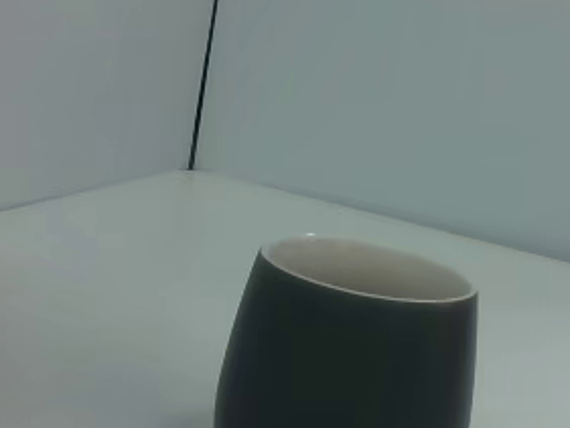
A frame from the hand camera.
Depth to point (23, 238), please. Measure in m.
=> It's about 0.735 meters away.
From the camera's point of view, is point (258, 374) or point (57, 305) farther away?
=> Point (57, 305) lies farther out.
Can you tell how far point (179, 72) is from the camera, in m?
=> The camera is 0.928 meters from point (179, 72).
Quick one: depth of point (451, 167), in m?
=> Point (451, 167) sits about 0.918 meters away.
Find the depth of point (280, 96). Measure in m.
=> About 0.956 meters from the camera.
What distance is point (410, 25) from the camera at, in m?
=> Around 0.909 meters.
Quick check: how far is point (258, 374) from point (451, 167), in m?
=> 0.511 meters
